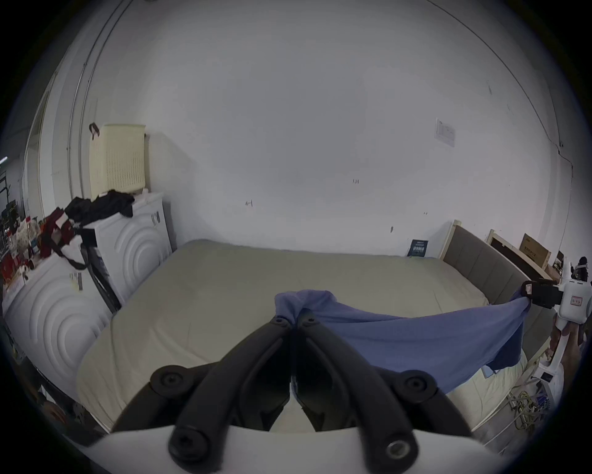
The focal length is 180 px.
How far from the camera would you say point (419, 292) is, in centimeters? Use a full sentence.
From the lens, point (419, 292) is about 76.7 cm away.
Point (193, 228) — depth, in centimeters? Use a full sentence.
The z-distance from the camera to point (193, 228) is 112.4 cm.
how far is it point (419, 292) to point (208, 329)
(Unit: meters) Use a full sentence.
Point (208, 329) lies at a distance from point (419, 292) of about 1.007 m.
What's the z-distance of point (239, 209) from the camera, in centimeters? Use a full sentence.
From the lens, point (239, 209) is about 106.7 cm away.
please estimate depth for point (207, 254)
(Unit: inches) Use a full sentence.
The range from the camera to point (207, 254) is 36.7 in.
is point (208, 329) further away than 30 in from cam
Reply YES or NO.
NO
